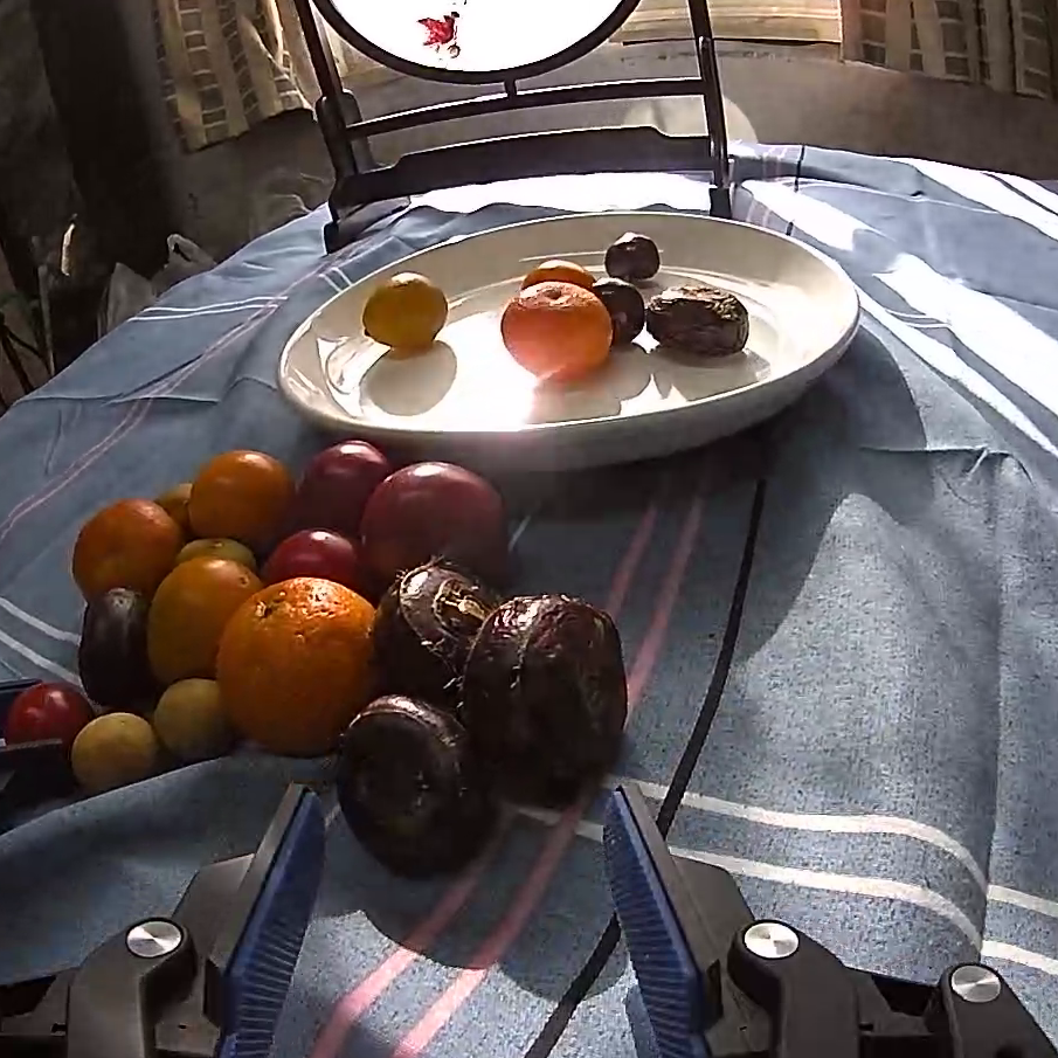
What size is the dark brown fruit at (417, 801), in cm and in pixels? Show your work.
True size ≈ 4.1 cm
Edge pixels: (368, 705), (455, 874)
Size in the image = sqrt((455 - 368)^2 + (874 - 705)^2) = 190 px
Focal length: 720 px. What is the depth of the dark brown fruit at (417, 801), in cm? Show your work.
Depth = focal length * true size / size in the image = 720 * 4.1 / 190 = 15.5 cm
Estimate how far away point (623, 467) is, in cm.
24.4
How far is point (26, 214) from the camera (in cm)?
144.1
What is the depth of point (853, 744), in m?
0.14
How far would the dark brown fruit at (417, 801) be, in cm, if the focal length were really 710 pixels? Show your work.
Depth = focal length * true size / size in the image = 710 * 4.1 / 190 = 15.3 cm
